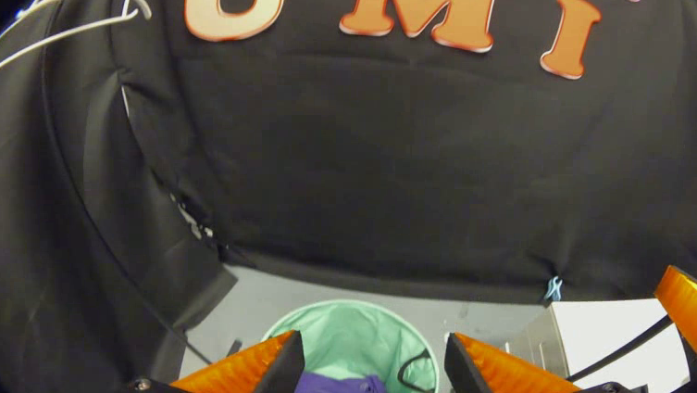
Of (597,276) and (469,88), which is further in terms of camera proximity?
(597,276)

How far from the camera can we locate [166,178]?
90.1 centimetres

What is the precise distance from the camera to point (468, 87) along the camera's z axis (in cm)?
63.7

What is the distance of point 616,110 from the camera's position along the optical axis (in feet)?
1.775

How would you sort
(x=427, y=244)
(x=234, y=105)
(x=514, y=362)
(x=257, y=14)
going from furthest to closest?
(x=427, y=244)
(x=234, y=105)
(x=257, y=14)
(x=514, y=362)

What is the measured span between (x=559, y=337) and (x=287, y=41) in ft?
3.200

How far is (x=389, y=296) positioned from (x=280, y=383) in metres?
1.132

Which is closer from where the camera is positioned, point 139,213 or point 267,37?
point 267,37

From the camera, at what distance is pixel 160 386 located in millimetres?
64

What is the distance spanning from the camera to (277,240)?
43.43 inches

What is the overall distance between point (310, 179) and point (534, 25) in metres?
0.791

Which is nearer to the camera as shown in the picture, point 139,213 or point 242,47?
point 242,47

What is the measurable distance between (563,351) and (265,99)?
983 millimetres

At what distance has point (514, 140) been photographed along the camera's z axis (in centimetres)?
70.6

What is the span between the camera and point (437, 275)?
43.30 inches

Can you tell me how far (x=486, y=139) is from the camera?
72.1cm

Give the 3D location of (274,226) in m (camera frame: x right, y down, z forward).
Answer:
(-0.273, 0.122, 1.056)

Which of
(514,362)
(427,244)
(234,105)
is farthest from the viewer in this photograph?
(427,244)

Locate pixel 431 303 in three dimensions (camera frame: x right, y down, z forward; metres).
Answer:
(0.340, 0.502, 1.116)

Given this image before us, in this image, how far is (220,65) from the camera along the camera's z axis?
67.8cm

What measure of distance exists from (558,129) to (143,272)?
140.0cm

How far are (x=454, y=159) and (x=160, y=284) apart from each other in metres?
1.106

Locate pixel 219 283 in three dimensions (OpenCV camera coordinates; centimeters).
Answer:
(-55.2, 40.0, 111.8)
